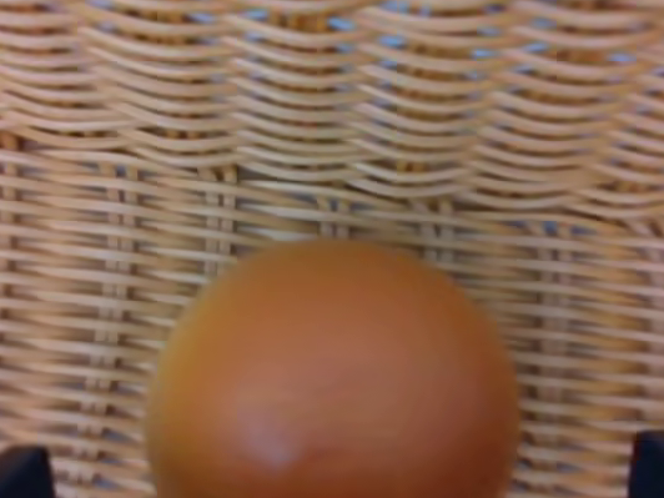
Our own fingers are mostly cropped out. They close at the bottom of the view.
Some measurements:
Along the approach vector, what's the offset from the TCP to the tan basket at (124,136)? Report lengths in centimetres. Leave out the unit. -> 6.9
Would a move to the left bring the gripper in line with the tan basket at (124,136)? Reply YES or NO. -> YES
